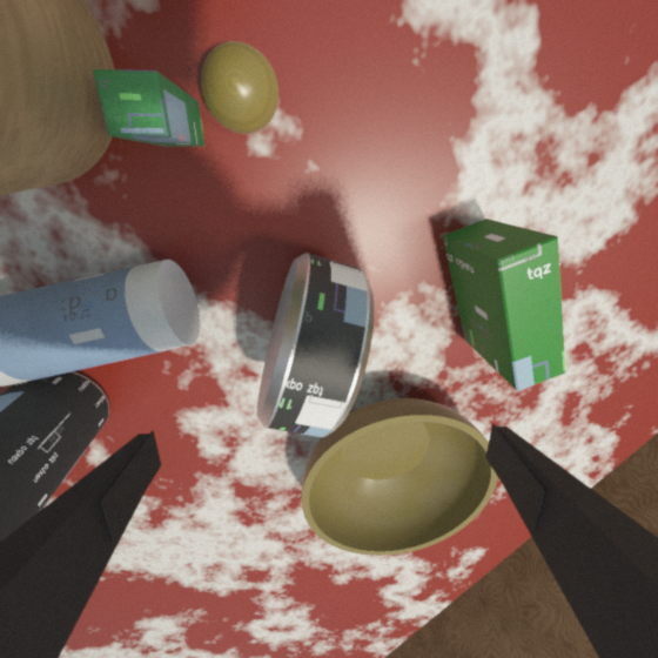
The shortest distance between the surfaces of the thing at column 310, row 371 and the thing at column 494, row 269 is 5.3 centimetres.
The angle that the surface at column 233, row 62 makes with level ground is 23°.
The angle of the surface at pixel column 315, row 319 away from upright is 51°.
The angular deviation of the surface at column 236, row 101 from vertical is 66°.
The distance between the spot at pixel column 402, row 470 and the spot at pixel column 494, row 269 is 18.8 centimetres.
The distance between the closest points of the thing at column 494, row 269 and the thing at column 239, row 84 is 10.7 centimetres.
